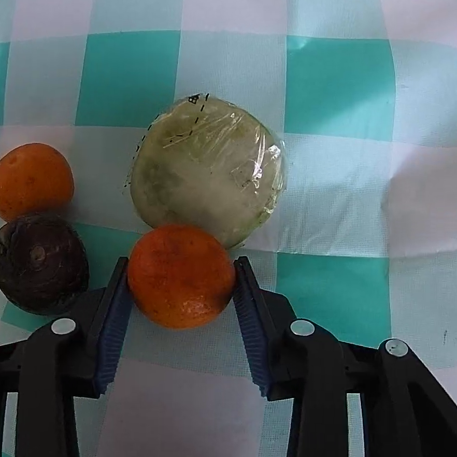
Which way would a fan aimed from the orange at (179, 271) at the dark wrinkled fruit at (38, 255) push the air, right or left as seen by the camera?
left

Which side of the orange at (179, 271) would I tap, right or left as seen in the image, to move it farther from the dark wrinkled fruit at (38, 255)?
left

